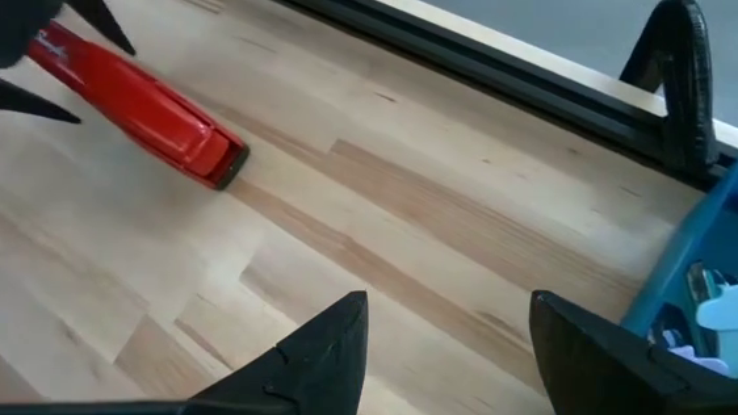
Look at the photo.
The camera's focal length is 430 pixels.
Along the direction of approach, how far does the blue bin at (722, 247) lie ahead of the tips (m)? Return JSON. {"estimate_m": 0.111}
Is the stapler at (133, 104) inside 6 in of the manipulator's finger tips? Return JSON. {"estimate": false}
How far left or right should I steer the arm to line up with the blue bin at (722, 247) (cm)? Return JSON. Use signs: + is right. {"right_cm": 15.3}
